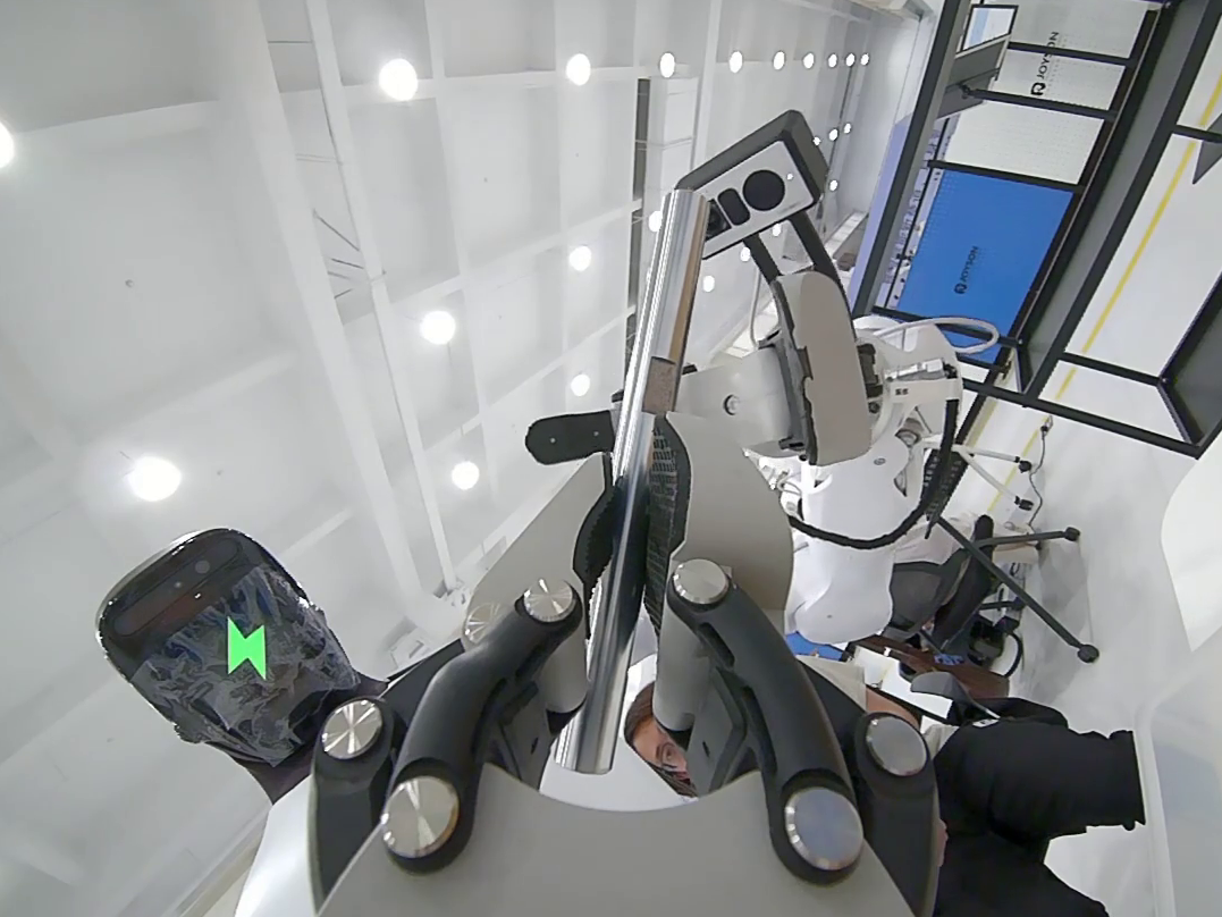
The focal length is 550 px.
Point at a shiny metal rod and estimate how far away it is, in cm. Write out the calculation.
Location: (656, 359)
Edges: (581, 770), (689, 191)
Size in pixels = √((689 − 581)² + (770 − 191)²) = 589 px
Actual size ≈ 13.3 cm
Depth = focal length × actual size ÷ size in pixels = 550 × 13.3 ÷ 589 = 12.4 cm
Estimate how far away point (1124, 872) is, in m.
1.236
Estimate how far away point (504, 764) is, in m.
0.076
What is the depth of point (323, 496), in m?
3.594
